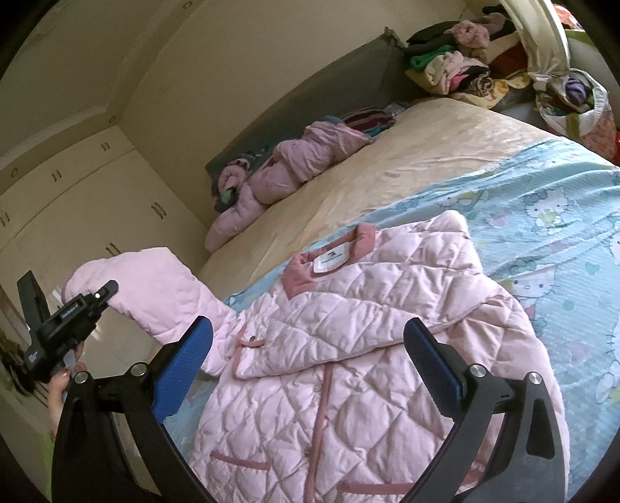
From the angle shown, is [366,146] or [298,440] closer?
[298,440]

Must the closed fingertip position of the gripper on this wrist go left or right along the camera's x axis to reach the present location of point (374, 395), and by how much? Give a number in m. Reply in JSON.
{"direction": "right", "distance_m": 0.075}

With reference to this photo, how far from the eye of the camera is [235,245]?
1.452 meters

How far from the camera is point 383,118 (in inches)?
47.21

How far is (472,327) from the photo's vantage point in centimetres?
20.9

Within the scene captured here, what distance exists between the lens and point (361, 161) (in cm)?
104.1

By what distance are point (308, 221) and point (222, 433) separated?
74.5 cm

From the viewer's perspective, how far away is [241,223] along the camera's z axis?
61.28 inches

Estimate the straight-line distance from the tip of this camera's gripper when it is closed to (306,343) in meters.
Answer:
0.234

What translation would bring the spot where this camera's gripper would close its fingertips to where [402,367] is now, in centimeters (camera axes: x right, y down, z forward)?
(10.7, 9.5, 11.0)

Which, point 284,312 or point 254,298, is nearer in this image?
point 284,312

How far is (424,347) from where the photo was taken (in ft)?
0.280

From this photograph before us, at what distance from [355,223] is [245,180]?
125.2cm

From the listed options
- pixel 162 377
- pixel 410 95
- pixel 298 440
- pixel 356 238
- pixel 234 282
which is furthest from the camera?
pixel 410 95

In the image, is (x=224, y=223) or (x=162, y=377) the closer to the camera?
(x=162, y=377)

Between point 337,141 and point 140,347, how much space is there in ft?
7.499

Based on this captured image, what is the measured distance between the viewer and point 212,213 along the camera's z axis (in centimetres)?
272.4

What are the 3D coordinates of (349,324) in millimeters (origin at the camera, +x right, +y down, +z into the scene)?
(56, 96, 315)

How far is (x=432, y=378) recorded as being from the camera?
0.075 metres

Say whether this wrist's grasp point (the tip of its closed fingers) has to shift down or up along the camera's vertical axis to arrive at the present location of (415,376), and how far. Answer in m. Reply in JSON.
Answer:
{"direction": "down", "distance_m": 0.099}

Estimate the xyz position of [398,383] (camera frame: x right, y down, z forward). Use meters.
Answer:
(0.101, 0.146, 0.227)

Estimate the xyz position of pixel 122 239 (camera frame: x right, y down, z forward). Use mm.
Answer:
(-1882, -149, 1865)

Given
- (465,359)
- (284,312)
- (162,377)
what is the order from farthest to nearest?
(284,312) > (465,359) > (162,377)

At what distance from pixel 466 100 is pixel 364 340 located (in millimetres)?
1429

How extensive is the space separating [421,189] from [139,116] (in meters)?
3.163

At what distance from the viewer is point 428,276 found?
0.287m

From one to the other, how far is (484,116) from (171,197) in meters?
3.103
